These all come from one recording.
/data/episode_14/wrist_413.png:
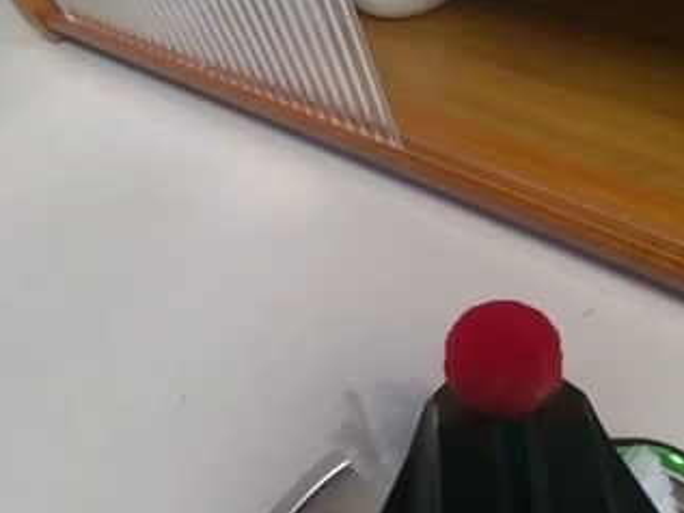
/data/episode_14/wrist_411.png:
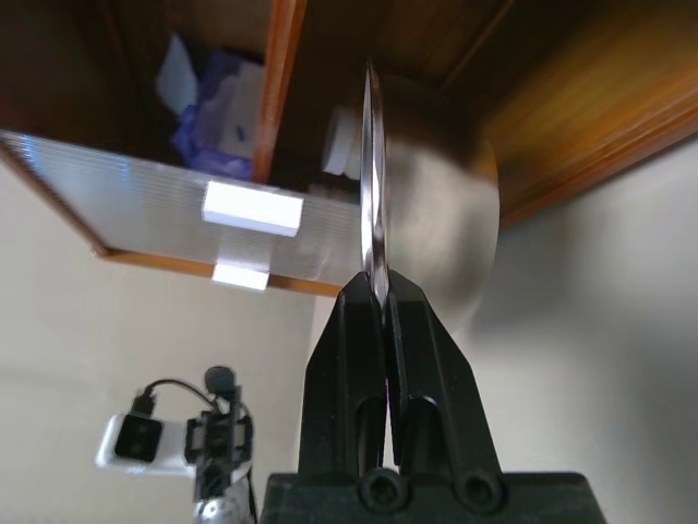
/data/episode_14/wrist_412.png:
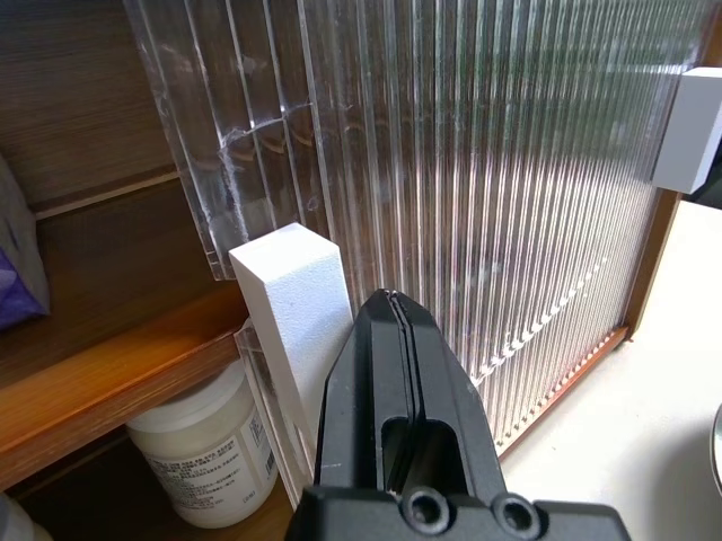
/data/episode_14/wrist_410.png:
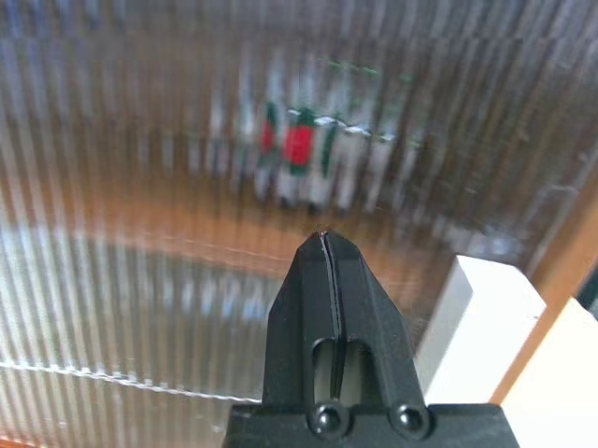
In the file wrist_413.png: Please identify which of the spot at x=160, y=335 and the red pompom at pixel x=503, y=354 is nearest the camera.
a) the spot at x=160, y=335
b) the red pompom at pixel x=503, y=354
b
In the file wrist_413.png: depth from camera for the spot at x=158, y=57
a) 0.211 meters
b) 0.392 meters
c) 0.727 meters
b
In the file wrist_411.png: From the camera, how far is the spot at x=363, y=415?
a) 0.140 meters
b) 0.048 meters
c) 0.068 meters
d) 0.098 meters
c
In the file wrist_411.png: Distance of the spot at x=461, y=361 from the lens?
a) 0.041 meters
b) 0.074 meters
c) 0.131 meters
b
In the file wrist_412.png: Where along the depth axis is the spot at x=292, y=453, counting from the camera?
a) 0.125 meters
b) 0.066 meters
a
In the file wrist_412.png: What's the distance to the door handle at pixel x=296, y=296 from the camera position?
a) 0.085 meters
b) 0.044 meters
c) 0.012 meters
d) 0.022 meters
a
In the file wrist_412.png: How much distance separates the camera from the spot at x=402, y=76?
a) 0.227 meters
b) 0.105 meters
b
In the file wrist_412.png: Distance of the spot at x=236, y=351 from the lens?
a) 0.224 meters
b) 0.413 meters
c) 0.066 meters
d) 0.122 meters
d
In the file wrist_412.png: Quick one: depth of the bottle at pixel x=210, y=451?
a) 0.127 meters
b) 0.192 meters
b
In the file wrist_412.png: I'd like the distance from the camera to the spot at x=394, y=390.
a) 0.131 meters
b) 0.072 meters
b
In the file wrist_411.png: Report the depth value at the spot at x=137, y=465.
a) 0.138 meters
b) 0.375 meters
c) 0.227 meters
b
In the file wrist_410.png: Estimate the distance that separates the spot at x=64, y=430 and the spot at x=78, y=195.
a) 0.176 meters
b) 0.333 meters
a
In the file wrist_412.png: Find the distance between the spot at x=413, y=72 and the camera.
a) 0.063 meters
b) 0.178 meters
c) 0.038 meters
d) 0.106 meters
d
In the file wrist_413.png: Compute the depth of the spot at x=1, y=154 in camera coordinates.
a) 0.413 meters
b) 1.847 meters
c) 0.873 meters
a
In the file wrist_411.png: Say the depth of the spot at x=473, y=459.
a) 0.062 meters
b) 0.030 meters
a
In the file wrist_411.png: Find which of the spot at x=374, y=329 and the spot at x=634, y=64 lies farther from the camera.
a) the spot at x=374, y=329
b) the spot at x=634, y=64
b
